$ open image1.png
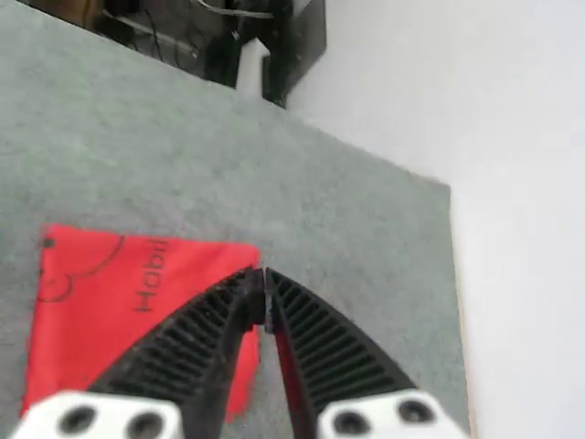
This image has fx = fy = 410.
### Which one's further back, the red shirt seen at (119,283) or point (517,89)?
It's point (517,89).

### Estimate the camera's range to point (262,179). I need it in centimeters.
Maybe 43.6 centimeters.

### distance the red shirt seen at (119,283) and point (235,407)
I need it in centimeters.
~13.8 centimeters

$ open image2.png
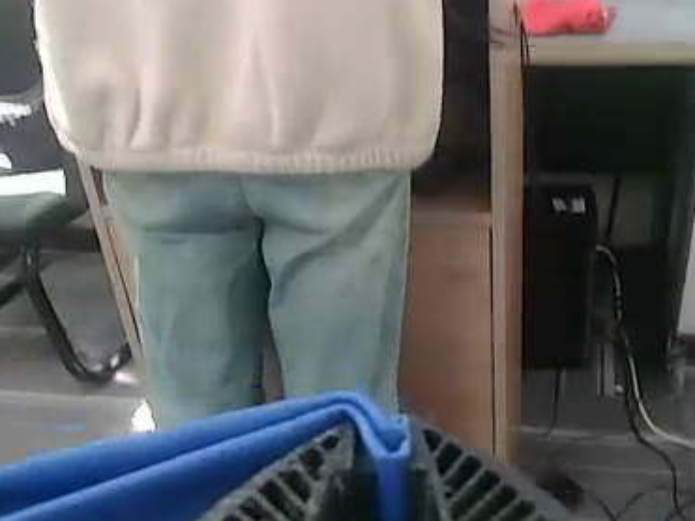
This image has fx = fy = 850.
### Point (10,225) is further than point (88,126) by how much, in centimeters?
That's about 82.5 centimeters.

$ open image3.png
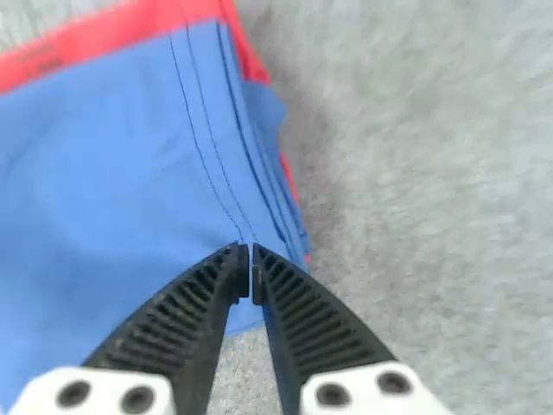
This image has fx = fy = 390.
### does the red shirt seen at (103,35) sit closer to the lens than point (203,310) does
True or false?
false

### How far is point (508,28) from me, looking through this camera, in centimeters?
Around 20.5 centimeters.

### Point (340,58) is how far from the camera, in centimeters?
Roughly 20.3 centimeters from the viewpoint.

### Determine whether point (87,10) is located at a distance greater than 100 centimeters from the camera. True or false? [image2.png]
false

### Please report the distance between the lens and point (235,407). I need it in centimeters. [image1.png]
It's about 34.4 centimeters away.

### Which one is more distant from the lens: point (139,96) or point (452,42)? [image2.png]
Point (452,42) is further.

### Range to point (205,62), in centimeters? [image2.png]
The depth is 79.9 centimeters.

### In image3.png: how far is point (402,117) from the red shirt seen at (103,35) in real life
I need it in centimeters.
Around 15.1 centimeters.

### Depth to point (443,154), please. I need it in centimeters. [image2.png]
Around 104.6 centimeters.

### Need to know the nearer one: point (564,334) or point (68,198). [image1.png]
The nearer one is point (68,198).

